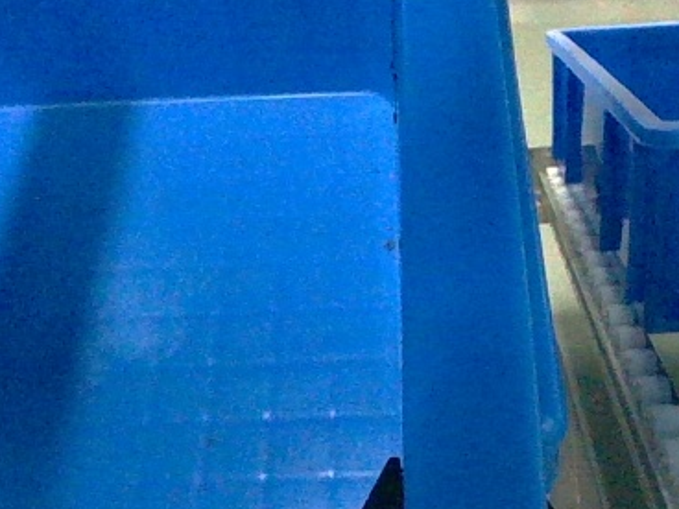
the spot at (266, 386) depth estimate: 10.3 inches
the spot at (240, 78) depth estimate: 12.8 inches
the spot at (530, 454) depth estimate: 3.0 inches
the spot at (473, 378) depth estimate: 3.2 inches
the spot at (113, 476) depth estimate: 9.7 inches
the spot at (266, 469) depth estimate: 9.6 inches
